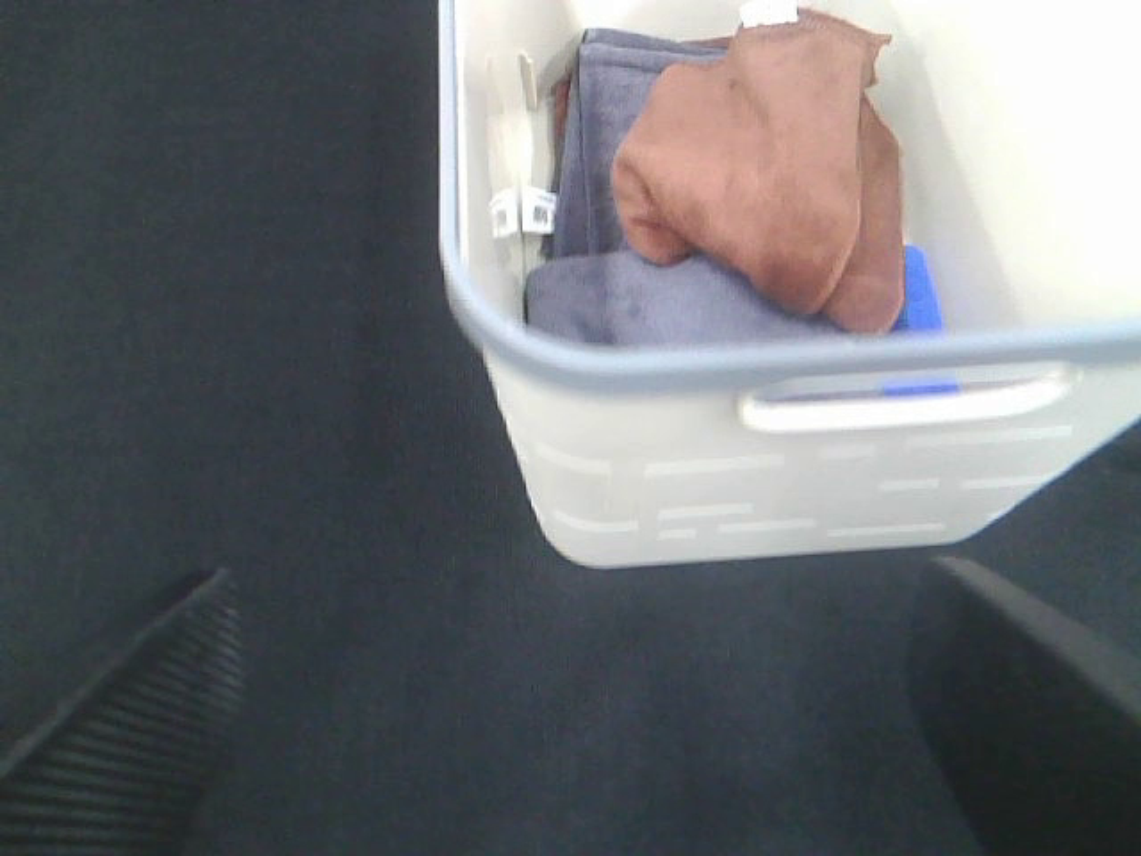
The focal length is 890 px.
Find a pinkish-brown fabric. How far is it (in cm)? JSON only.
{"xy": [755, 159], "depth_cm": 40.3}
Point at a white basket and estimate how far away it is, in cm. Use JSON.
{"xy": [762, 450], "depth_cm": 29.3}
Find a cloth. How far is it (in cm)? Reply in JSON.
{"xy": [612, 298], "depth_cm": 43.5}
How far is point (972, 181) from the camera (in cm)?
40.6
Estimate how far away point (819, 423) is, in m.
0.271
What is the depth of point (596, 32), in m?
0.514
